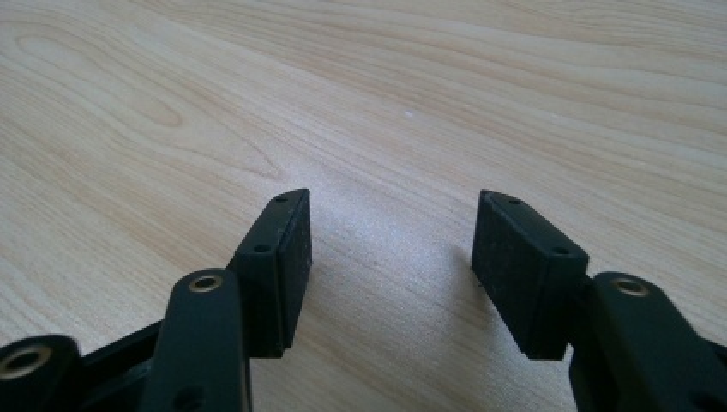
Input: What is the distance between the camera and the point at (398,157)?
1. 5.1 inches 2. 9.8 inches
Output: 1.
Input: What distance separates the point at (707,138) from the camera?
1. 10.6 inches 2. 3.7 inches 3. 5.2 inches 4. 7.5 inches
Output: 3.
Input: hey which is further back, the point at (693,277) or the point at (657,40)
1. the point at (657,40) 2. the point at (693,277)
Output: 1.
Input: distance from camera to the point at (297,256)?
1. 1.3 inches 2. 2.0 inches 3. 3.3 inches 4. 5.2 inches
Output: 3.
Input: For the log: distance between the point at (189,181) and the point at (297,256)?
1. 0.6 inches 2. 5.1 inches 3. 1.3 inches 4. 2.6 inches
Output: 4.
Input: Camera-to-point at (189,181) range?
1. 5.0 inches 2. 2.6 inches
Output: 1.
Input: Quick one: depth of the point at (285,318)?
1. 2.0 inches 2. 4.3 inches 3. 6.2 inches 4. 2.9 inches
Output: 4.
